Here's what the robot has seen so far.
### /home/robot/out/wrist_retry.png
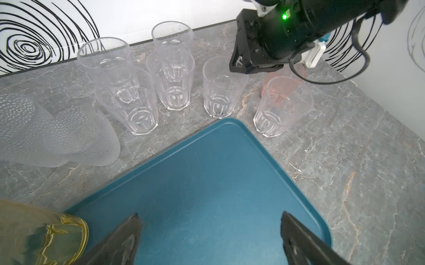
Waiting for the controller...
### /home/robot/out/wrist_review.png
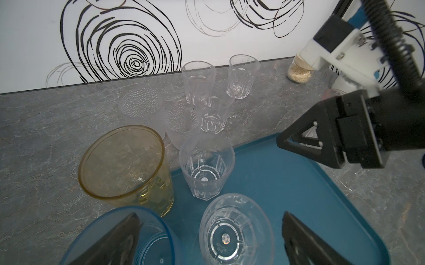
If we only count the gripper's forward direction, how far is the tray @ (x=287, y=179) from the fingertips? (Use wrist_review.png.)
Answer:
The tray @ (x=287, y=179) is 173 mm ahead.
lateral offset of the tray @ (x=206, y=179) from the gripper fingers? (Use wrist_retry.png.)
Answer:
5 mm to the left.
